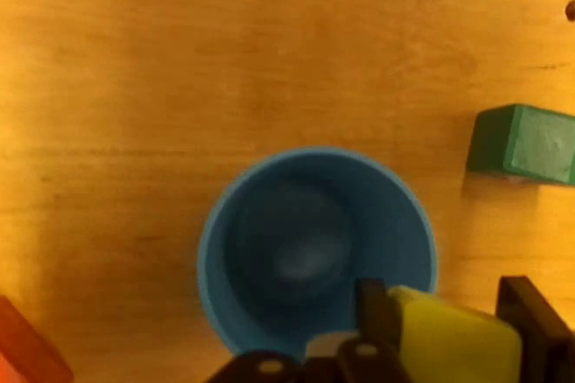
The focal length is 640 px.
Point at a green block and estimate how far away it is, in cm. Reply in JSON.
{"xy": [533, 142], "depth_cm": 27.8}
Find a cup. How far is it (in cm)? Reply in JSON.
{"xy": [316, 223], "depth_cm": 31.2}
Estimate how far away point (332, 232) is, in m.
0.314
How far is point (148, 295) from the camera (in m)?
0.313
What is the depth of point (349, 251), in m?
0.314
